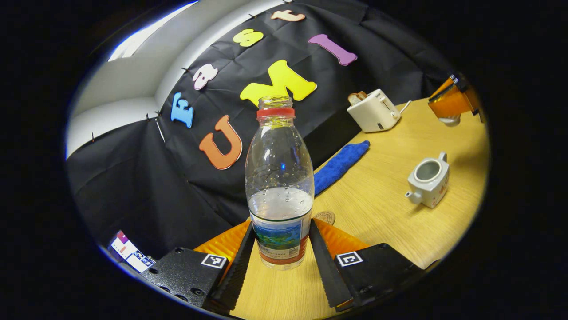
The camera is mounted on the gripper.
Find the distance between the wooden table at pixel (386, 222) and the camera.
=> 6.7 inches
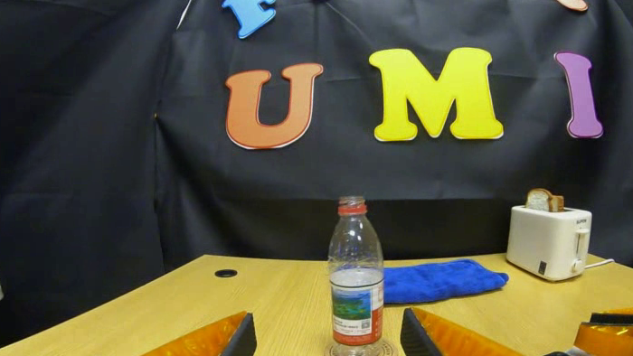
Find the distance between the point at (212, 89) and the camera.
=> 30.4 inches
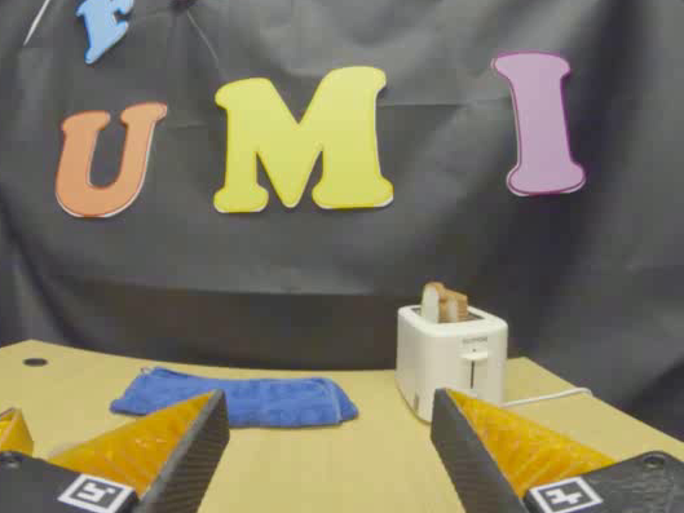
Find the distance between the point at (300, 36) and the camera.
=> 32.8 inches
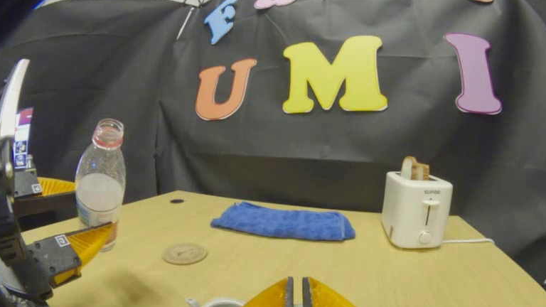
Find the distance between the blue cloth at pixel (285, 222) and the camera.
=> 22.3 inches
